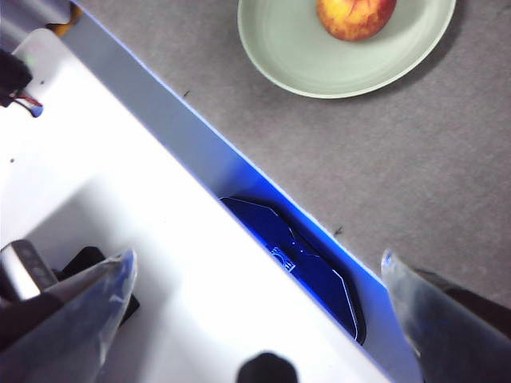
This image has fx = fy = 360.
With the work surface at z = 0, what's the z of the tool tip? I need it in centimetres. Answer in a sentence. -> The drop is 19.8 centimetres.
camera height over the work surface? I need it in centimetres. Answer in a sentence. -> The camera is at 32.9 centimetres.
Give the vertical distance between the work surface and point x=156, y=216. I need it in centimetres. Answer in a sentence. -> Its height is 0.0 centimetres.
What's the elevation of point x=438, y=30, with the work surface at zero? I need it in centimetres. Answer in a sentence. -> It's 1.9 centimetres up.
